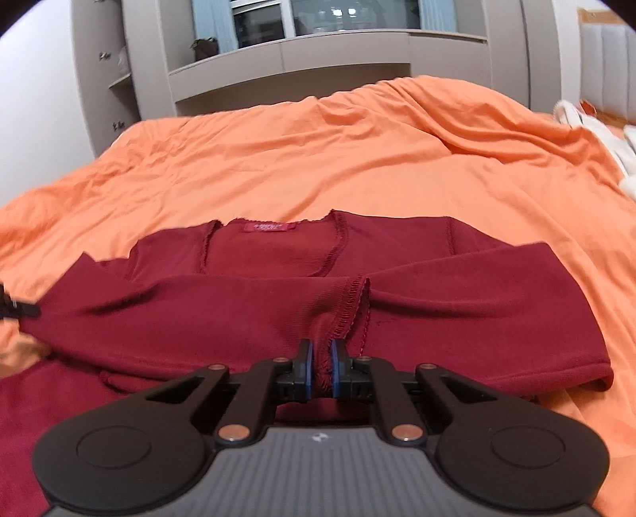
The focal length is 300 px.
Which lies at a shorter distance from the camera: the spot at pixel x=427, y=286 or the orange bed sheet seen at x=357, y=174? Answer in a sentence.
Measured from the camera, the closer of the spot at pixel x=427, y=286 and the orange bed sheet seen at x=357, y=174 is the spot at pixel x=427, y=286.
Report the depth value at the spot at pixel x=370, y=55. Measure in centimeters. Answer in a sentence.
In camera coordinates, the spot at pixel x=370, y=55 has a depth of 122.9 cm.
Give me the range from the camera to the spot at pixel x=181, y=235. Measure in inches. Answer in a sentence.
The spot at pixel x=181, y=235 sits 13.0 in from the camera.
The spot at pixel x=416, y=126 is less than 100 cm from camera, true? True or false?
True.
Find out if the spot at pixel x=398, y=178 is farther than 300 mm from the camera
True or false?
True.
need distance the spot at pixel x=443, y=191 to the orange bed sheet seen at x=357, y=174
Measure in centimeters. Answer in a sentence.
As the crow flies, the spot at pixel x=443, y=191 to the orange bed sheet seen at x=357, y=174 is 14.5 cm.
